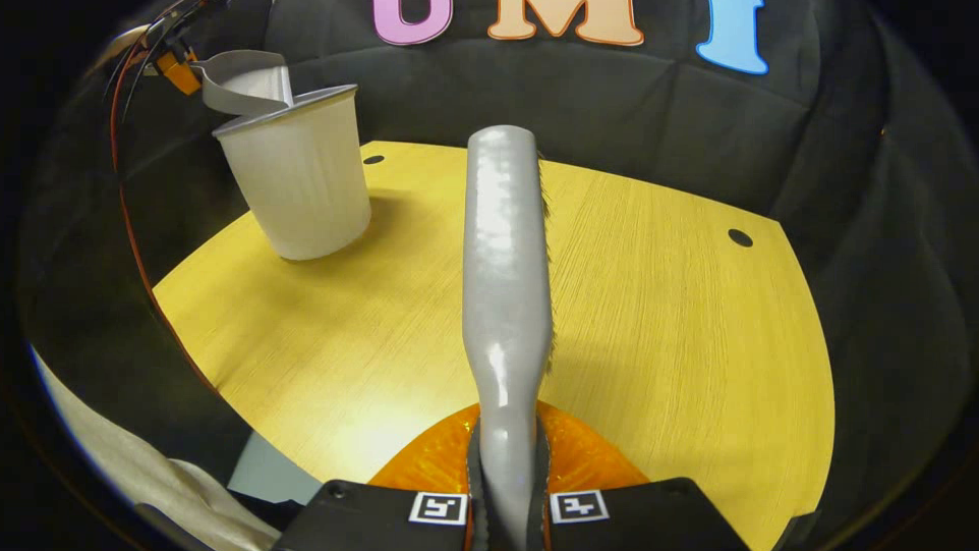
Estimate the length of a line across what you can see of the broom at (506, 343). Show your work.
True size ≈ 3.1 cm
Edge pixels: (464, 343), (551, 343)
Apparent size = 551 − 464 = 87 px
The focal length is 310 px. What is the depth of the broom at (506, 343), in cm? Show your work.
Distance from the camera = focal length × true size ÷ apparent size = 310 × 3.1 ÷ 87 = 11.0 cm
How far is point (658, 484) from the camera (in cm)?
6.1
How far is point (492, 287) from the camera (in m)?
0.112
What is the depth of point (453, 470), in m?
0.083
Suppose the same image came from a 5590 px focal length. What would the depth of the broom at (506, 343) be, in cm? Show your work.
Distance from the camera = focal length × true size ÷ apparent size = 5590 × 3.1 ÷ 87 = 199.2 cm
